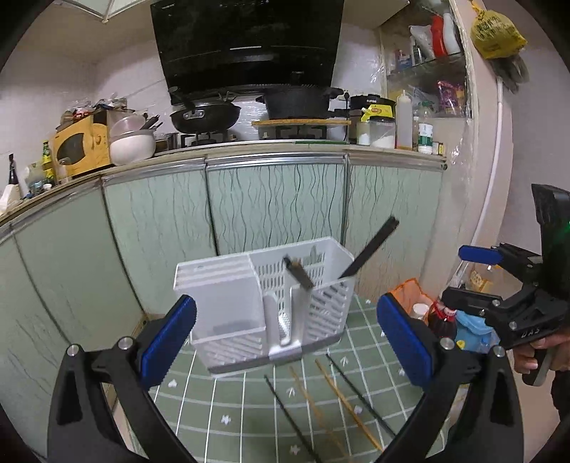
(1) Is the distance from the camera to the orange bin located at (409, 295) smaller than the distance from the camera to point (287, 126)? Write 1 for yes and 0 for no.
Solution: 1
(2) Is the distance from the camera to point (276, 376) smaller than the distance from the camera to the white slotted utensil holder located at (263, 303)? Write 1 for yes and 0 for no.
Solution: 0
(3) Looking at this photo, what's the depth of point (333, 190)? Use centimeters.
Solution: 69.2 cm
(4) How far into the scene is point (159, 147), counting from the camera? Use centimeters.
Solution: 77.1 cm
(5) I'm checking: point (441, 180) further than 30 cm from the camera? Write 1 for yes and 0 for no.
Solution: 1
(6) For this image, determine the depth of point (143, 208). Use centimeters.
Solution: 66.0 cm
